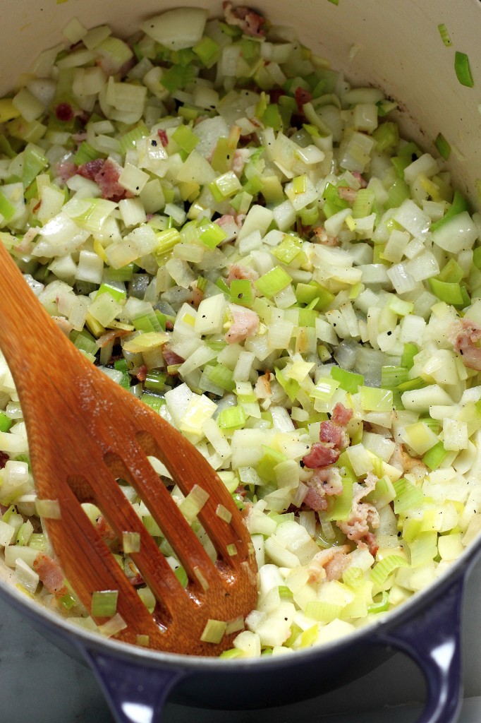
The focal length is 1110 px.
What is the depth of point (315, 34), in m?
0.44
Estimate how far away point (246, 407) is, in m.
0.42
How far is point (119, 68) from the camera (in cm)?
44.0
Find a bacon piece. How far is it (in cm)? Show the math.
Position in the image: (361, 514)
Edge pixels: (357, 544), (369, 472)
Span in pixels = sqrt((369 - 357)**2 + (544 - 472)**2) = 73 px
Real span ~ 2.6 cm
Distance from the camera = focal length * real span / span in pixels = 1110 * 2.6 / 73 = 39.5 cm
